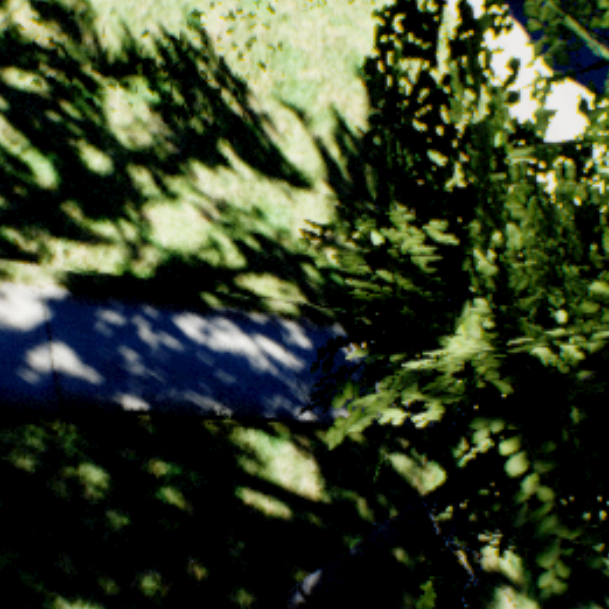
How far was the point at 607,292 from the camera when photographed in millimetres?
2476

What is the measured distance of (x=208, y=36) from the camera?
913 cm

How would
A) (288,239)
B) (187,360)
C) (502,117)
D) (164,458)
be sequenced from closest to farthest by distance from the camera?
(502,117) < (164,458) < (187,360) < (288,239)

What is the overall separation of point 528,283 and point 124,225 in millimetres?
4978

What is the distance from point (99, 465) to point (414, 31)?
3251 mm

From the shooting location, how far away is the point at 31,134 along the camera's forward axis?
6803 mm

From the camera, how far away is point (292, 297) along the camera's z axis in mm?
7475

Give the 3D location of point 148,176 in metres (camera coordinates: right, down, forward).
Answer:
(-1.58, -1.25, 7.42)

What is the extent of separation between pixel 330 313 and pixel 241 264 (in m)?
0.99

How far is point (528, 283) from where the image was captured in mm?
2416

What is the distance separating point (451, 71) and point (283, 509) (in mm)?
3762

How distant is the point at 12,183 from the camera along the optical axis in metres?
6.30

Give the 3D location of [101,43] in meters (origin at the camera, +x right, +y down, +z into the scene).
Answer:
(-2.25, -2.81, 8.20)

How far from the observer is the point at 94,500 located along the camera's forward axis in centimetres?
457

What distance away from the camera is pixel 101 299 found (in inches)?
229

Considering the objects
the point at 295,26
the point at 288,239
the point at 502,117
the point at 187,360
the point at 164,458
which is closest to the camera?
the point at 502,117

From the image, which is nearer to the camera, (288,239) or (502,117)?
(502,117)

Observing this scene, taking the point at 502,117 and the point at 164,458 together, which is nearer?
the point at 502,117

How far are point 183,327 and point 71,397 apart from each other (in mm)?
1365

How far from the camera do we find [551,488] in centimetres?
272

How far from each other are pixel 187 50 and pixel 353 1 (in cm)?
386

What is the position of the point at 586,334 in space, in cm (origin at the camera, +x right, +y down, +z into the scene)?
(85, 11, 252)
